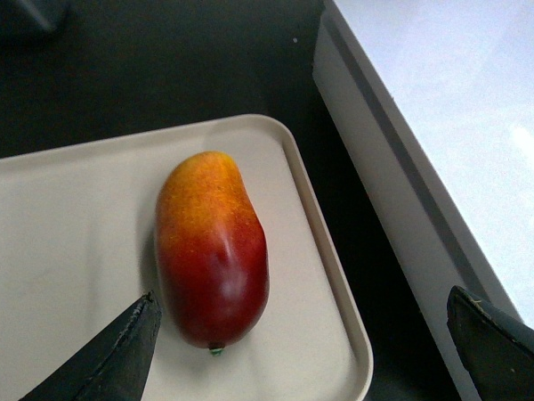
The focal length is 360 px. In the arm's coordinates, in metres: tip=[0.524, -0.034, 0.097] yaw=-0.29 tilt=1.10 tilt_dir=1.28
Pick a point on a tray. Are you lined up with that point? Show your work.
Tray: at (57, 240)
Going straight down, the gripper lands at: (288, 373)
Error right in the picture ≈ -0.153 m
Error up in the picture ≈ 0.085 m
Picture right, in the arm's axes = (cos(yaw), sin(yaw)) = (cos(-0.29), sin(-0.29)) = (0.958, -0.286)
Picture up, in the arm's axes = (-sin(yaw), cos(yaw)) = (0.286, 0.958)
Move = error right × picture right + error up × picture up = -0.153 × (0.958, -0.286) + 0.085 × (0.286, 0.958) = (-0.122, 0.125) m
New position = tip + move = (0.524, -0.034) + (-0.122, 0.125) = (0.402, 0.091) m
Distance to move = √((-0.122)² + 0.125²) = 0.175 m
Lined up (within 0.02 m)? 0.175 ≥ 0.02, so no
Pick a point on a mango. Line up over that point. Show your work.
Mango: at (210, 250)
Going straight down, the gripper lands at: (288, 373)
Error right in the picture ≈ -0.037 m
Error up in the picture ≈ 0.048 m
Picture right, in the arm's axes = (cos(yaw), sin(yaw)) = (cos(-0.29), sin(-0.29)) = (0.958, -0.286)
Picture up, in the arm's axes = (-sin(yaw), cos(yaw)) = (0.286, 0.958)
Move = error right × picture right + error up × picture up = -0.037 × (0.958, -0.286) + 0.048 × (0.286, 0.958) = (-0.022, 0.057) m
New position = tip + move = (0.524, -0.034) + (-0.022, 0.057) = (0.502, 0.023) m
Distance to move = √((-0.022)² + 0.057²) = 0.061 m
Already lined up (within 0.02 m)? 0.061 ≥ 0.02, so no
